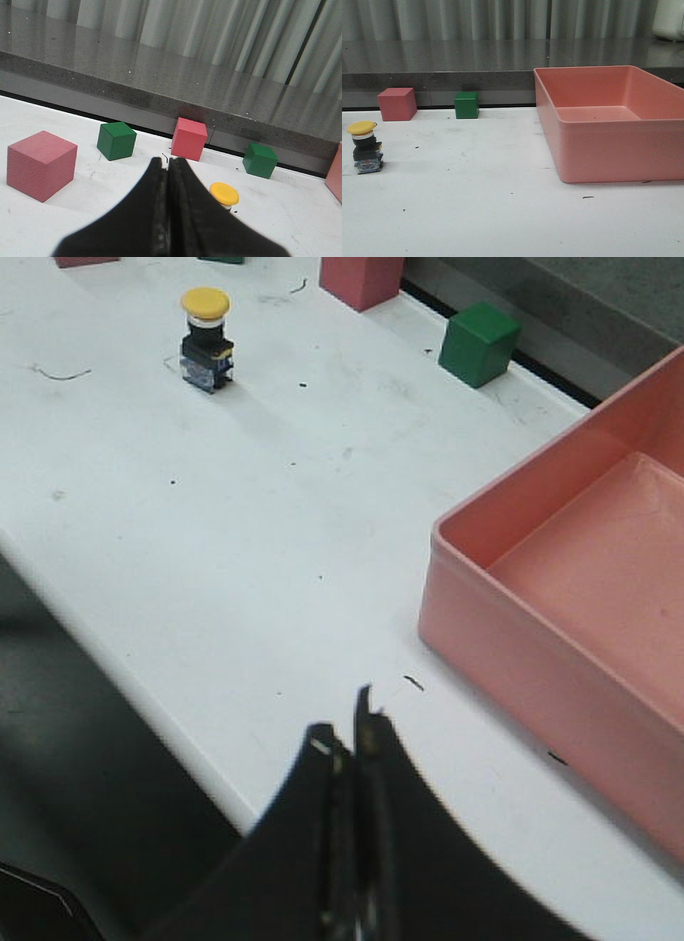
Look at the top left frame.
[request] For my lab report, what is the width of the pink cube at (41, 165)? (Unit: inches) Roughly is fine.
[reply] I'd estimate 4 inches.
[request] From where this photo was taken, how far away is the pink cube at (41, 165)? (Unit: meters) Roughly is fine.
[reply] I'd estimate 0.32 meters.
